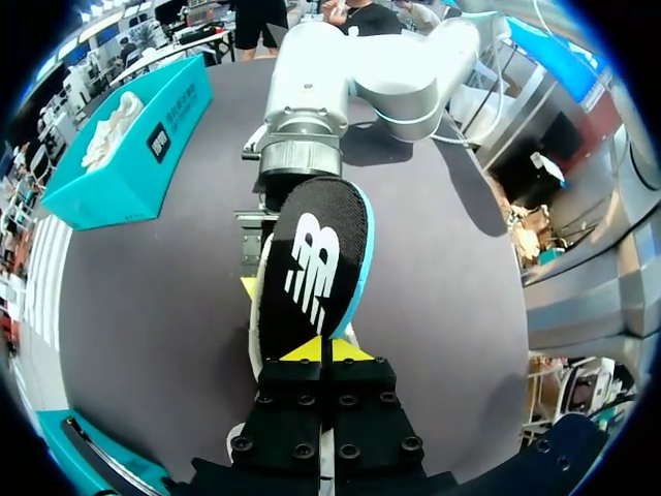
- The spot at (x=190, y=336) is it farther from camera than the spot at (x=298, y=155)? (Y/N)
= Y.
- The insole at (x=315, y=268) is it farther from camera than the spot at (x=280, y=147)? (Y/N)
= N.
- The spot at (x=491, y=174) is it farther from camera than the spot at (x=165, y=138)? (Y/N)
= Y.
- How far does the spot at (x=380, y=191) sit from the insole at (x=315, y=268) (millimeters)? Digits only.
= 251
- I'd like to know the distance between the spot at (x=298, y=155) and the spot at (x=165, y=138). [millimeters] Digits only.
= 302
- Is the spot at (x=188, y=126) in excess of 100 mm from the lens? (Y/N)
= Y.
